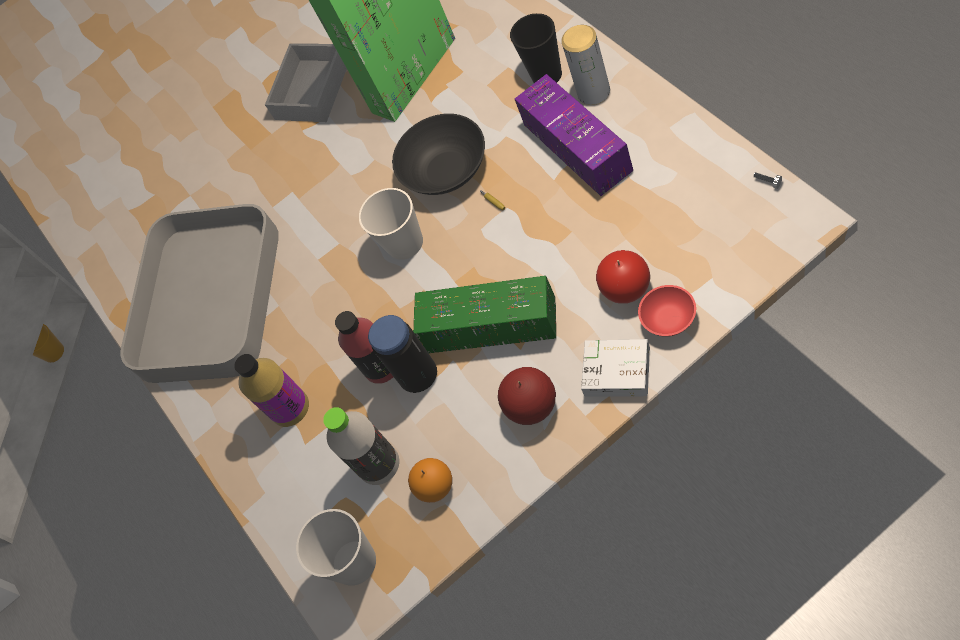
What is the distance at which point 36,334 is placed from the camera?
8.513 ft

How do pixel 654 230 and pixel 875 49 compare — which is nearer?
pixel 654 230

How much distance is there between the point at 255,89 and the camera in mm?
1997

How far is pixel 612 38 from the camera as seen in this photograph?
2734 millimetres

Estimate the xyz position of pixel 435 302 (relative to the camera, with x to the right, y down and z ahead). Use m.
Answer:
(-0.064, -0.025, 1.601)

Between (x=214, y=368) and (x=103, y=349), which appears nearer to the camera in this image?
(x=214, y=368)

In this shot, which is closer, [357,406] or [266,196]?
[357,406]

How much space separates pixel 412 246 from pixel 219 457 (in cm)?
42.7

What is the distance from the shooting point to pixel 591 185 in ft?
5.55

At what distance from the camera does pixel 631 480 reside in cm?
219.2

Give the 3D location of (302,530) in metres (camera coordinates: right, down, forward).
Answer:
(-0.231, 0.274, 1.457)

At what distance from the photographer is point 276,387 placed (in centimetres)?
156.3

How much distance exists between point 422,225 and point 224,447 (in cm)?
45.4

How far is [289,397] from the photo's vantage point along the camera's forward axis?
159.8cm

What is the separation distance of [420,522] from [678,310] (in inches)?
18.16

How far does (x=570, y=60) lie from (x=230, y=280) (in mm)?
641

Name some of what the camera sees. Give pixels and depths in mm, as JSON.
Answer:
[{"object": "jar", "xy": [402, 353], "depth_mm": 1512}, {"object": "tray", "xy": [306, 83], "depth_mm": 1965}]

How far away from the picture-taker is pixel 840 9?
2.59 metres
